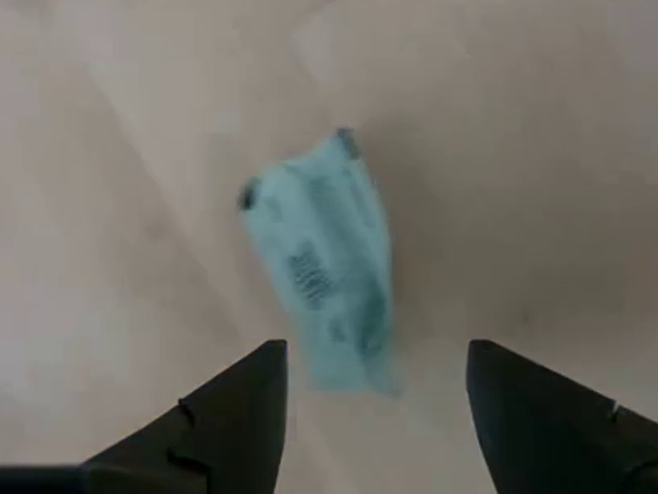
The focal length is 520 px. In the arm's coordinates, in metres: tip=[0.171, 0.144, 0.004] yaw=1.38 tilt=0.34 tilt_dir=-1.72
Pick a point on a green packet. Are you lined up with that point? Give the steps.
Green packet: at (310, 202)
Spot straight below the gripper: (390, 332)
Error right in the picture ≈ -0.020 m
Error up in the picture ≈ 0.029 m
Picture right, in the arm's axes = (cos(yaw), sin(yaw)) = (cos(1.38), sin(1.38)) = (0.190, 0.982)
Picture up, in the arm's axes = (-sin(yaw), cos(yaw)) = (-0.982, 0.190)
Move = error right * picture right + error up * picture up = -0.020 * (0.190, 0.982) + 0.029 * (-0.982, 0.190) = (-0.032, -0.014) m
Target = tip + move = (0.171, 0.144) + (-0.032, -0.014) = (0.139, 0.130) m
Distance to move = sqrt((-0.032)^2 + (-0.014)^2) = 0.035 m
Lined up (within 0.02 m)? 0.035 >= 0.02, so no
